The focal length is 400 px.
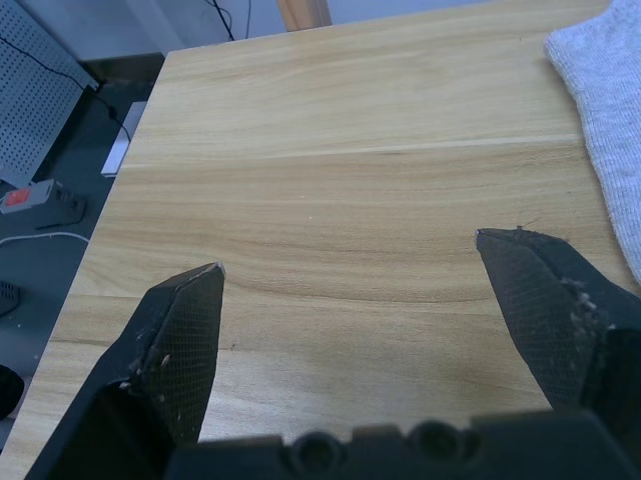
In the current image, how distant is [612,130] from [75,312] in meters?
0.277

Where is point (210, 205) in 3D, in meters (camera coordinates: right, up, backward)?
(-0.064, 0.019, -0.224)

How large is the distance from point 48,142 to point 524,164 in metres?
1.437

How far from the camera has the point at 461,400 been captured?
14.5cm

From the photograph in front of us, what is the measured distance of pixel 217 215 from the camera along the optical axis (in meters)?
0.219

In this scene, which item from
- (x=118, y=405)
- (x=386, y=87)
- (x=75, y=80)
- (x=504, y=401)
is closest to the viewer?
(x=118, y=405)

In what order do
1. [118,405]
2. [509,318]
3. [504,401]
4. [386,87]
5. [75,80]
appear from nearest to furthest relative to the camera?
1. [118,405]
2. [509,318]
3. [504,401]
4. [386,87]
5. [75,80]

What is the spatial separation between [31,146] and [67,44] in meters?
0.365

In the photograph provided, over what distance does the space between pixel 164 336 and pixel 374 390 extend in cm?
10.6

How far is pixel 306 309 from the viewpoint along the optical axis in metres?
0.177

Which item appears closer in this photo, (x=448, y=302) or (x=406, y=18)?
(x=448, y=302)

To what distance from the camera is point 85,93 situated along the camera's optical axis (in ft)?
4.542

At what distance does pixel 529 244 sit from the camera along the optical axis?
81mm

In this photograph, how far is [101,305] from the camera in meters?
0.205

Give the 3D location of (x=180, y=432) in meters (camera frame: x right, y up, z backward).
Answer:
(-0.026, -0.035, -0.072)

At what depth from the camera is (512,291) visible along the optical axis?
8.9 centimetres

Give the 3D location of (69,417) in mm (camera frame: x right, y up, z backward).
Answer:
(-40, -28, -61)

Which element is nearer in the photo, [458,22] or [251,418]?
[251,418]

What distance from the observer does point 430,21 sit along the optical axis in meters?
0.262

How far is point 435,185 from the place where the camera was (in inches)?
7.70

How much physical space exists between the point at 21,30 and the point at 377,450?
1510 mm

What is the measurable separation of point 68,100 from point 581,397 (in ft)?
5.100

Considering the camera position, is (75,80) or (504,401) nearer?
(504,401)
